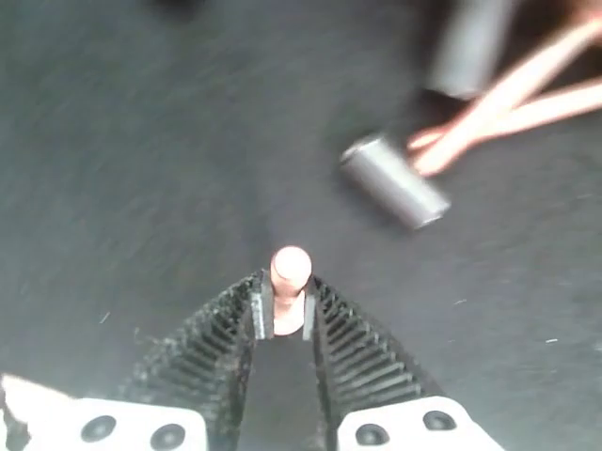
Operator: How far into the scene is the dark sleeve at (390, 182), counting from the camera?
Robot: Around 15.7cm.
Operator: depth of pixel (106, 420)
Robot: Around 7.6cm.
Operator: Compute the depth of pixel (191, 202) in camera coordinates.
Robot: Around 18.4cm.
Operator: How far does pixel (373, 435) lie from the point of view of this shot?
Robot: Around 7.6cm.
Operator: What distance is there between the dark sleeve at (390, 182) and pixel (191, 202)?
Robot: Around 8.5cm.
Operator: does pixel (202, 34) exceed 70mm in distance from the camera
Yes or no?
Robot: Yes.
